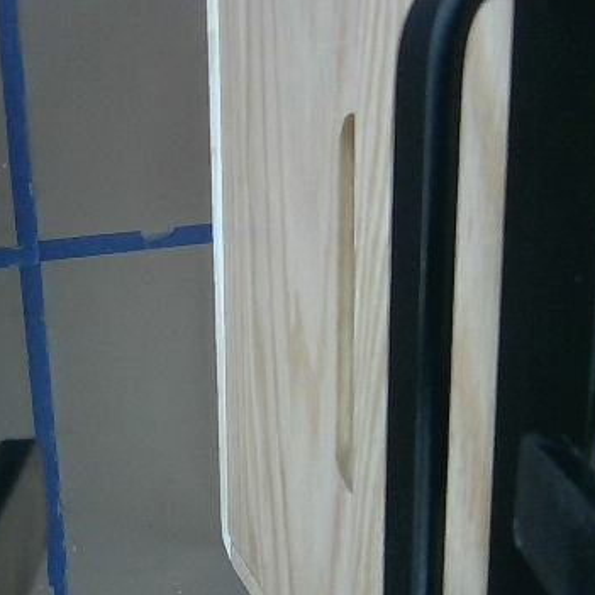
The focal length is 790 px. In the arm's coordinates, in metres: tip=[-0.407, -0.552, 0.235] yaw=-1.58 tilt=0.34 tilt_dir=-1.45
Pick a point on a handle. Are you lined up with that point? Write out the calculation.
Handle: pixel (443, 9)
Where the gripper would land: (95, 274)
Error right in the picture ≈ 0.024 m
Error up in the picture ≈ 0.085 m
Picture right, in the arm's axes = (cos(yaw), sin(yaw)) = (cos(-1.58), sin(-1.58)) = (-0.009, -1.000)
Picture up, in the arm's axes = (-sin(yaw), cos(yaw)) = (1.000, -0.009)
Move = error right × picture right + error up × picture up = 0.024 × (-0.009, -1.000) + 0.085 × (1.000, -0.009) = (0.085, -0.025) m
New position = tip + move = (-0.407, -0.552) + (0.085, -0.025) = (-0.322, -0.577) m
Length of the move = √(0.085² + (-0.025)²) = 0.089 m
Lined up (within 0.02 m)? 0.089 ≥ 0.02, so no
